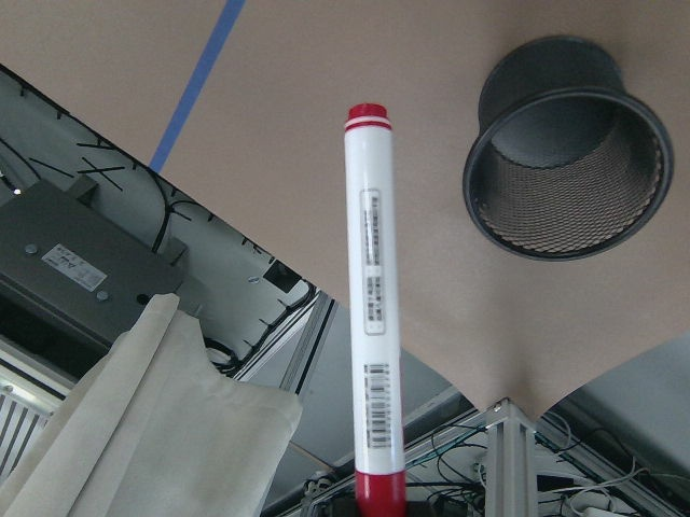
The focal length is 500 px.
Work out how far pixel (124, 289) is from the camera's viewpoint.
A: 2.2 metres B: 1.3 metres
B: 1.3 metres
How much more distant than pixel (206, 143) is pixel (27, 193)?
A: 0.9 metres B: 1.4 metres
A: 0.9 metres
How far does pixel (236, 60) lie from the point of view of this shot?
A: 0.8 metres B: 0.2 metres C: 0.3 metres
C: 0.3 metres
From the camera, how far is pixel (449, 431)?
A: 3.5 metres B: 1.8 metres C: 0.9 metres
B: 1.8 metres
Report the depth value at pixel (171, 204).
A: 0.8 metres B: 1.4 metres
B: 1.4 metres
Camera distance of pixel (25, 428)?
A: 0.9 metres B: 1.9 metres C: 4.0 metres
A: 0.9 metres
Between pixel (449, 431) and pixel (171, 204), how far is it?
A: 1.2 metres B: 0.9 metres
A: 1.2 metres
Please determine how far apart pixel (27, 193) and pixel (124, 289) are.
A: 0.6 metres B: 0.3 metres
B: 0.3 metres
